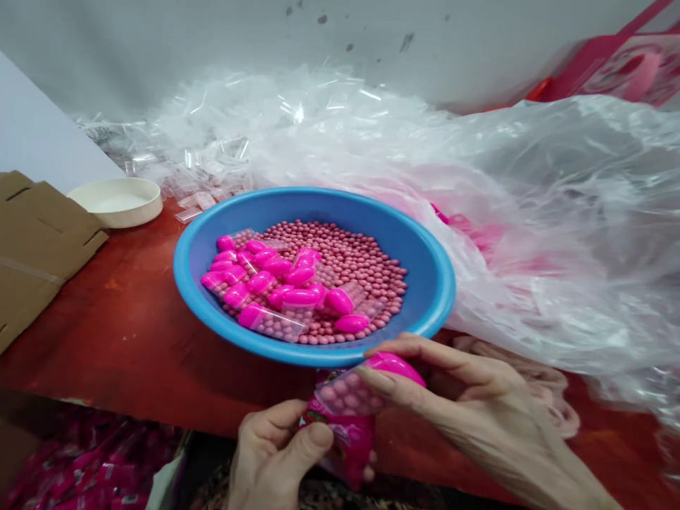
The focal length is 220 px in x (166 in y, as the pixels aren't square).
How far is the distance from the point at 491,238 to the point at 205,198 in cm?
52.7

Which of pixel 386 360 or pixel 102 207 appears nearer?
pixel 386 360

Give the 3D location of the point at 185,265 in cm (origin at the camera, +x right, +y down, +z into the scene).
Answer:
(-17.4, 1.7, 21.8)

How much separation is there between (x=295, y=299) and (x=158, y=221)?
0.387 m

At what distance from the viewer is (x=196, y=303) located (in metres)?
0.191

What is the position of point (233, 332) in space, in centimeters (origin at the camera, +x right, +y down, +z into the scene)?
(-9.6, 9.6, 18.8)

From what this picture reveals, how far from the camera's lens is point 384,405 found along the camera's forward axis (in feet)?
0.566

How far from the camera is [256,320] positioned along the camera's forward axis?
228mm

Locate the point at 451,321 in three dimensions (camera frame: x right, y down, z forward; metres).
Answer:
(0.128, 0.108, 0.340)

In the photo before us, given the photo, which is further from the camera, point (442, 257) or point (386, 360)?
point (442, 257)

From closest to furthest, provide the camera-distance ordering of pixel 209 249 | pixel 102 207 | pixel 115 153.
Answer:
1. pixel 209 249
2. pixel 102 207
3. pixel 115 153

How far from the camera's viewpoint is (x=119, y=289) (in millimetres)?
265

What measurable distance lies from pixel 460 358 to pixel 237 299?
19.7 centimetres

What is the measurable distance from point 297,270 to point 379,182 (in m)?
0.224

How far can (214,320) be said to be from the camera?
0.617 ft

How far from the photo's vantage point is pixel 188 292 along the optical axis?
7.69 inches

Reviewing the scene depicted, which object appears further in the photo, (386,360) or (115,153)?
(115,153)

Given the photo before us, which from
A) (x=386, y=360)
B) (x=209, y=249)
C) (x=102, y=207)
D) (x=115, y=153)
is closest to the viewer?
(x=386, y=360)

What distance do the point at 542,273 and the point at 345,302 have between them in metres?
0.241

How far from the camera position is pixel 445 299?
0.916 ft

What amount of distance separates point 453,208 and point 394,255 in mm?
183

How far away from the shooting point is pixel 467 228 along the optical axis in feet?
1.569

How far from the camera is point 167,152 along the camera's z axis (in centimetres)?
44.7
